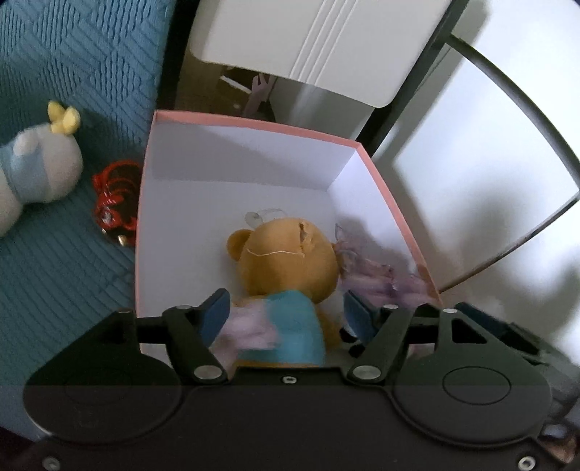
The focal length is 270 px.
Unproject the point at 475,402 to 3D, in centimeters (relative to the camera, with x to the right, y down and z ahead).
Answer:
(4.1, 3.9, 4.1)

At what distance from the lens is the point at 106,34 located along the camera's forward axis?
0.611ft

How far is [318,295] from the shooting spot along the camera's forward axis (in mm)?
275

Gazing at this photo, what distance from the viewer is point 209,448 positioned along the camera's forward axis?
3.6 cm

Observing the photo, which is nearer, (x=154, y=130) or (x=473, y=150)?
(x=154, y=130)

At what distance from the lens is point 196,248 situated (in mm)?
335

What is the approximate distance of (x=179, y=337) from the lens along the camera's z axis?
76 millimetres

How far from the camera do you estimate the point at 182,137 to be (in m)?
0.315

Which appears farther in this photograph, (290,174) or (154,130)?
(290,174)

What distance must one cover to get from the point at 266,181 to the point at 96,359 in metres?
0.397

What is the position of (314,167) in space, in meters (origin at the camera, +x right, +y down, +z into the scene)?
(0.037, -0.101, 0.436)

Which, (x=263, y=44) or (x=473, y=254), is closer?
(x=263, y=44)

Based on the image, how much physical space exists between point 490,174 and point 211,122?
40.0cm

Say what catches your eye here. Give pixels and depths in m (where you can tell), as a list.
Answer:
- red hair clip [116, 196]: 0.271 m
- white-and-blue plush [33, 174]
- purple floral scrunchie [373, 272]
- pink-rimmed white box [254, 125]: 0.346 m
- blue cloth [73, 73]
- tan teddy bear [286, 261]: 0.276 m

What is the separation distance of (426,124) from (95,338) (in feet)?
1.742

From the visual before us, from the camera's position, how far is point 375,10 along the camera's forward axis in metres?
0.245

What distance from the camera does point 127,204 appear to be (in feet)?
0.914

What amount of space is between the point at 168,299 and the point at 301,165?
0.913 ft
